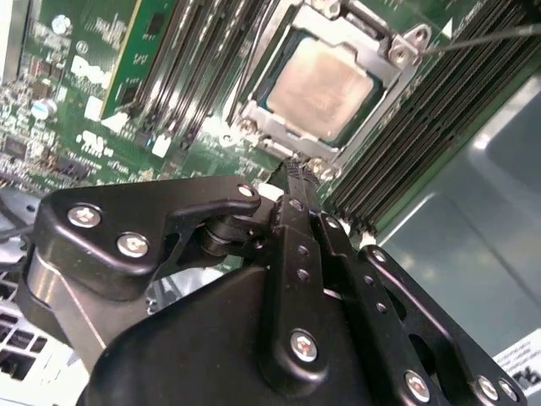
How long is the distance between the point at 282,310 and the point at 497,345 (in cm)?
11.5

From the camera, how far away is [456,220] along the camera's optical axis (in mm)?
177

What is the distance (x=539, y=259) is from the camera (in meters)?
0.132

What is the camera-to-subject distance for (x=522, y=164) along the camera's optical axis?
15.9 cm

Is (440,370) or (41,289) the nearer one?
(41,289)

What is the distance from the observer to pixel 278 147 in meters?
0.186

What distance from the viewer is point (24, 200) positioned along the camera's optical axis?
0.223 meters

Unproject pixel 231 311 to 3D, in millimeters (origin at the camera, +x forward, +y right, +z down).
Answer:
(70, -8, 23)

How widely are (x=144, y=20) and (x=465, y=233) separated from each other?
17.7 centimetres

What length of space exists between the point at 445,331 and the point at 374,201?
0.122 m

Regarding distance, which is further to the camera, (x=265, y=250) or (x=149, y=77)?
(x=149, y=77)

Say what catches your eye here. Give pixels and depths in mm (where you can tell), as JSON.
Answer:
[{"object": "thin lever", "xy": [481, 41]}, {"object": "cover", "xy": [352, 29], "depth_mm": 152}, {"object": "cpu", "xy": [323, 84], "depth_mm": 164}]

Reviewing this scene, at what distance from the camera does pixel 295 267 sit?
8.4cm

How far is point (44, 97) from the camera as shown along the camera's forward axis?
0.171 m

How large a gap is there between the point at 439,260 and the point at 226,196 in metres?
0.129

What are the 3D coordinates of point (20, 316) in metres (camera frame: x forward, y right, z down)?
(0.212, -0.159, 0.074)

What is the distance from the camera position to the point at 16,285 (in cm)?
22.4
